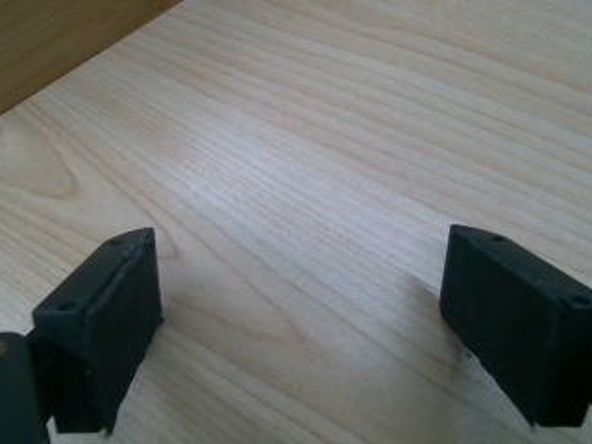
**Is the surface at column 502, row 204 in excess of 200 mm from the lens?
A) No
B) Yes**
A

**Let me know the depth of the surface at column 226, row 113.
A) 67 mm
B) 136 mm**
B

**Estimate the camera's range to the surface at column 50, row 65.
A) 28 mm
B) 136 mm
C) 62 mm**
B

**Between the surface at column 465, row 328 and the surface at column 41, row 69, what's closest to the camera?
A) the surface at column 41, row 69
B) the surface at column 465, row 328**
B

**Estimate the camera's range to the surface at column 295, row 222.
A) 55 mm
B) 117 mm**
B

